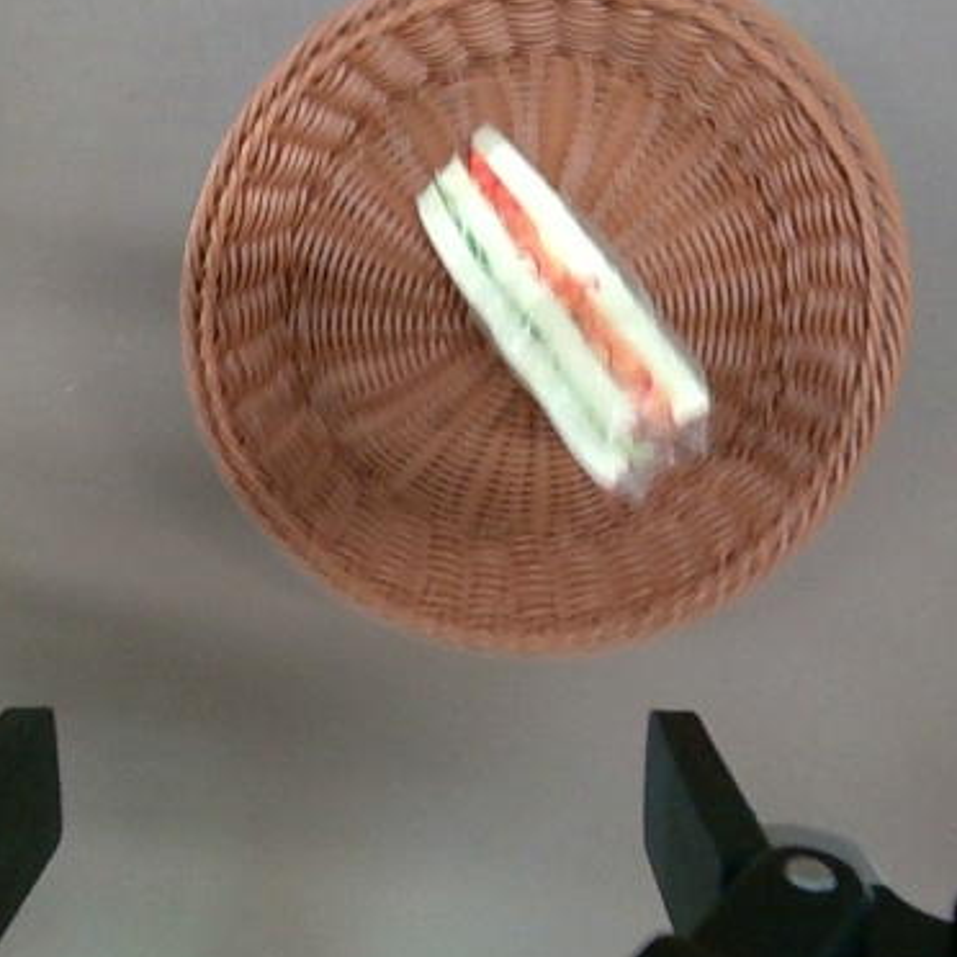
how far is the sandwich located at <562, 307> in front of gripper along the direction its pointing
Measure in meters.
0.207 meters

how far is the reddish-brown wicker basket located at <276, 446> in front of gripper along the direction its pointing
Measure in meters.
0.281 meters

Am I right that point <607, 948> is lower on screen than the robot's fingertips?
Yes

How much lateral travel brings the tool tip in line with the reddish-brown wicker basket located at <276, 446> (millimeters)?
Left 56 millimeters

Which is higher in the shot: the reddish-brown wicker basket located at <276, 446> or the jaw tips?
The reddish-brown wicker basket located at <276, 446>

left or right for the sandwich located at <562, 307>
Right

